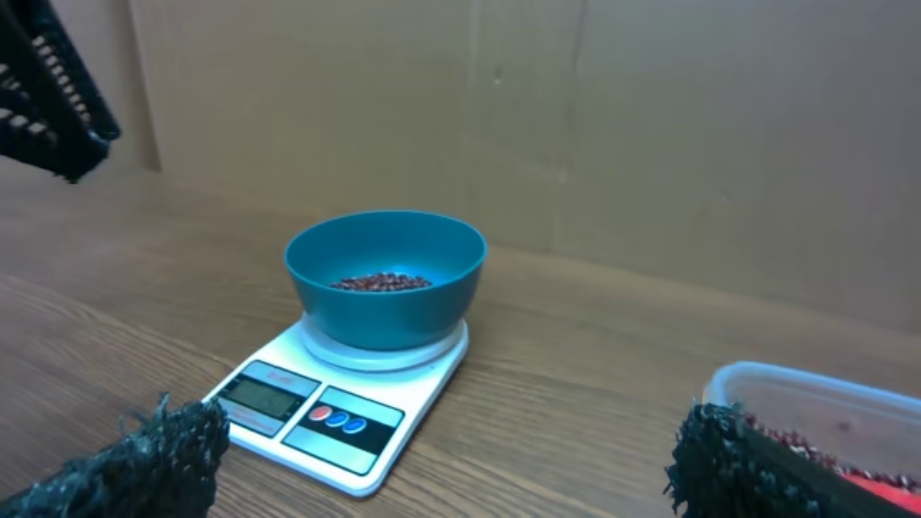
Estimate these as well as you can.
**Question:** From the tips of the fingers, how far is it to the scale at x=338, y=417?
**Answer:** ~26.1 centimeters.

**Question:** Is the gripper going to be short of the bowl at x=384, y=274 even after moving 20 centimeters in the direction it points? Answer yes or no.
**Answer:** Yes.

**Question:** Tell me the sideways distance I'd have to cover to line up with the bowl at x=384, y=274.
**Answer:** Left 7.4 centimeters.

